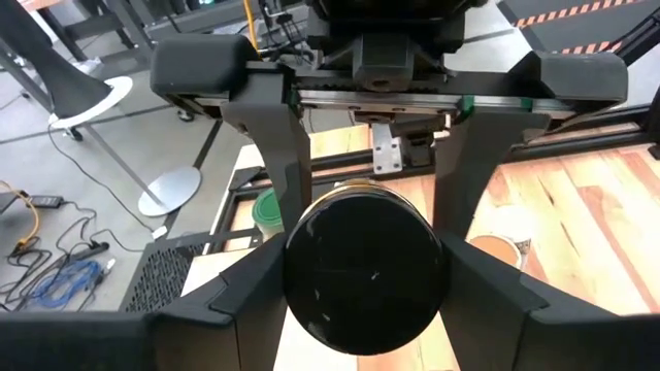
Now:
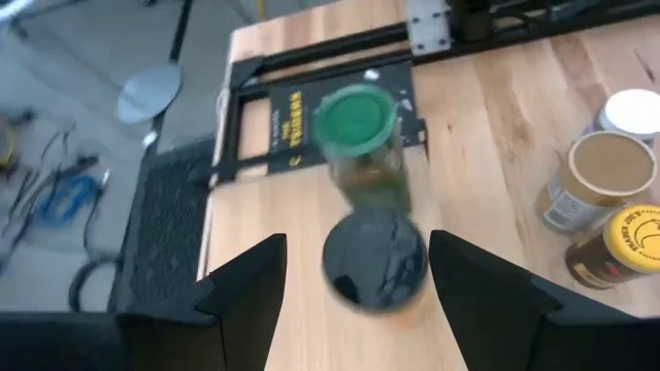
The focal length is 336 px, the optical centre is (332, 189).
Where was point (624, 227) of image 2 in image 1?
hidden
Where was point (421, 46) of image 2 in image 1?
[379, 167]
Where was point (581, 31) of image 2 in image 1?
[501, 164]
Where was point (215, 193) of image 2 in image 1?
[194, 261]
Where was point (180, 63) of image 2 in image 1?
[202, 169]
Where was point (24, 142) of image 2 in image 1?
[46, 227]
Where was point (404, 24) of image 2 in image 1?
[372, 150]
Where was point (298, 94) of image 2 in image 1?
hidden
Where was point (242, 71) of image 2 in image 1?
[242, 177]
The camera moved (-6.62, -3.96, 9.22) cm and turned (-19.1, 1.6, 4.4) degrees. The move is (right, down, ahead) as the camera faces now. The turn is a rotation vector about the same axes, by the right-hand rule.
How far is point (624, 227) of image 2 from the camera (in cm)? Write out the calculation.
In image 1: hidden, so can't triangulate
Depth ≈ 24.5 cm
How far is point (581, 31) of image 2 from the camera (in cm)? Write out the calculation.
In image 1: (501, 164)
Lens distortion: small
Corrected for the turn = (501, 164) rotated by (19.1, -1.6, -4.4) degrees = (497, 31)
Disparity in x = 497 − 581 = -84 px
Pixels from centre = 497 − 332 = 165 px
Depth = (focal length × move right − pixels from centre × move ahead) / disparity = (336 × (-6.62) − 165 × 9.22) / (-84) = (-2224.32 − 1521.3) / (-84) = -3745.62 / (-84) = 44.6 cm
